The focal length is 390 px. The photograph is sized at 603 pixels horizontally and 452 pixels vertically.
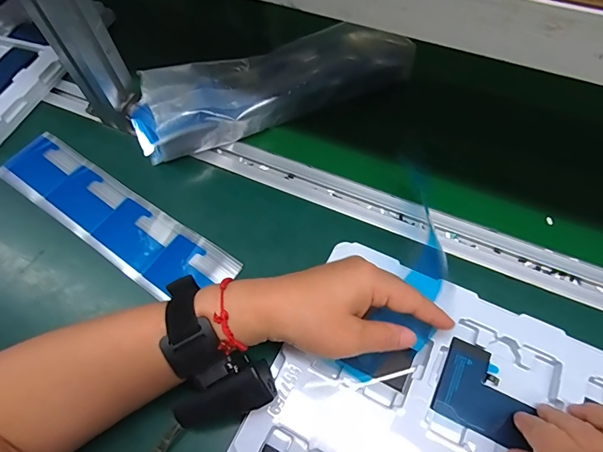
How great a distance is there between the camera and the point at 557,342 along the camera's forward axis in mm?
309

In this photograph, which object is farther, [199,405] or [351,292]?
[199,405]

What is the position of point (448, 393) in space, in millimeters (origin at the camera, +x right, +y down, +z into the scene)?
(114, 130, 303)

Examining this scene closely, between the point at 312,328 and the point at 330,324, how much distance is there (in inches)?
0.47

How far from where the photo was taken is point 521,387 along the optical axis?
0.30 metres

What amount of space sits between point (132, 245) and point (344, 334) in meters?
0.28

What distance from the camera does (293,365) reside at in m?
0.31

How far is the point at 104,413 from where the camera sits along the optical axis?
266 mm

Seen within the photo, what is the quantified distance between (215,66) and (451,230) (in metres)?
0.31

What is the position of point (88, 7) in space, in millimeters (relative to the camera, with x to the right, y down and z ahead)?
(-194, -199, 355)

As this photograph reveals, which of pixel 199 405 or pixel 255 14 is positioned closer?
pixel 199 405

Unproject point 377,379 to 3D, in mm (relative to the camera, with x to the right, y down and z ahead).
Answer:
(59, 119, 302)

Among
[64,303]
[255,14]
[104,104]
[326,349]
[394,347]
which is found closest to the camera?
[326,349]

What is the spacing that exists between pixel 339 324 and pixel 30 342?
0.703 ft

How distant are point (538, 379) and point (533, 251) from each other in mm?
118

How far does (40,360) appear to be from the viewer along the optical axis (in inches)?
10.24

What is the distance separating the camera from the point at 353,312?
0.853 ft

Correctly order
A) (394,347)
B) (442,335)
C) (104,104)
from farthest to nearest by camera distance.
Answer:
1. (104,104)
2. (442,335)
3. (394,347)

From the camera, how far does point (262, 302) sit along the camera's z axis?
0.864 feet

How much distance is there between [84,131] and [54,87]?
9.5 cm

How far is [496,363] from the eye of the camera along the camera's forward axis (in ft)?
1.03

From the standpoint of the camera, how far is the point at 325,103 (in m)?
0.45

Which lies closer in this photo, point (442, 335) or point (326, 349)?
point (326, 349)
